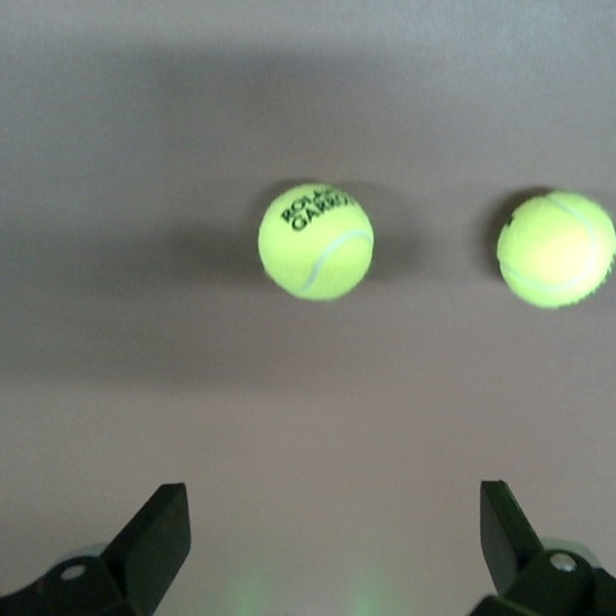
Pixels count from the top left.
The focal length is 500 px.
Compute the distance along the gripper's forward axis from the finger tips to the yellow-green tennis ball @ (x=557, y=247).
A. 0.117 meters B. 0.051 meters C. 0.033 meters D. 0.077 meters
A
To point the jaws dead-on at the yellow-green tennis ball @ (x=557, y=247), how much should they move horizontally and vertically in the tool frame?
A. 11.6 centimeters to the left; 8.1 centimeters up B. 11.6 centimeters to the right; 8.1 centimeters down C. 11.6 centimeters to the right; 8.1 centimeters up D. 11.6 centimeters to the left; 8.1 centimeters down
C
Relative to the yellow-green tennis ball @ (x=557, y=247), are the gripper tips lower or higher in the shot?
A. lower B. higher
A
